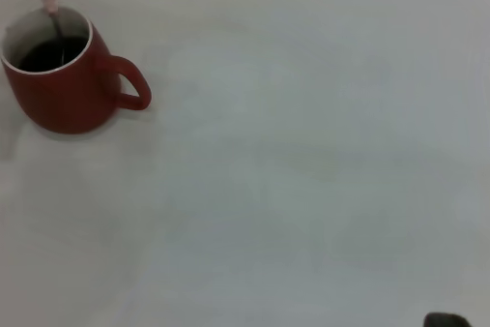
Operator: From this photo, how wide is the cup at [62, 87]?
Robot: Just about 94 millimeters.
